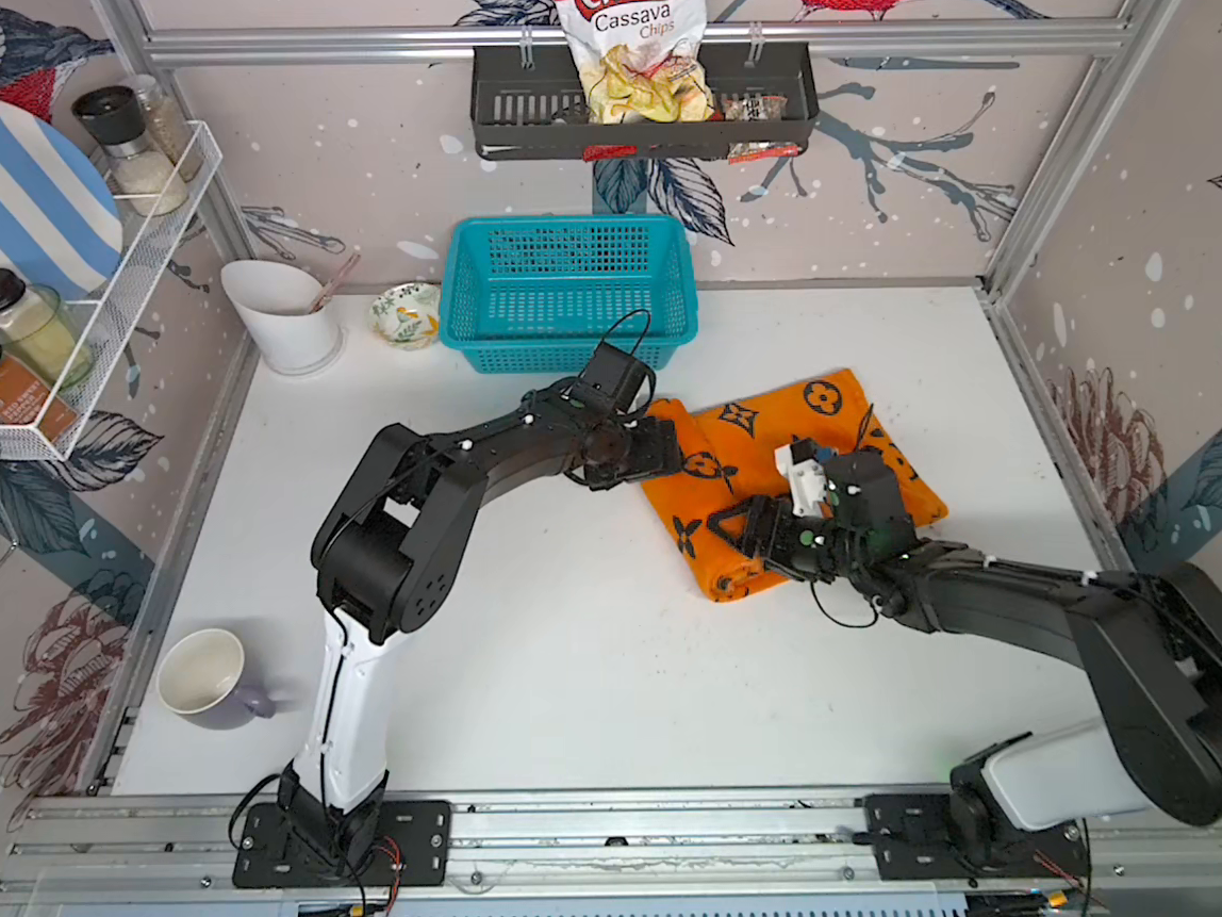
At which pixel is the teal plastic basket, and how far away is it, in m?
(519, 294), 1.235 m
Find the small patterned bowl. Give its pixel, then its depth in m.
(408, 316), 1.179 m
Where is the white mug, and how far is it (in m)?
(199, 667), 0.779 m
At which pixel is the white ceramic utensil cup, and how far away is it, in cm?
(285, 308), 110.8 cm
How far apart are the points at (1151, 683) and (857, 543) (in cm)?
28.7
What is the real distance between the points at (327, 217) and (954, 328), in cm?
98.0
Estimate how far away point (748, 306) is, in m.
1.24
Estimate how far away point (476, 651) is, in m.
0.87
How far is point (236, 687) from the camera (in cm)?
75.7
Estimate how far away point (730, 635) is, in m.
0.89
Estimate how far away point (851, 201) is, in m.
1.19
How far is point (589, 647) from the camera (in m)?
0.87
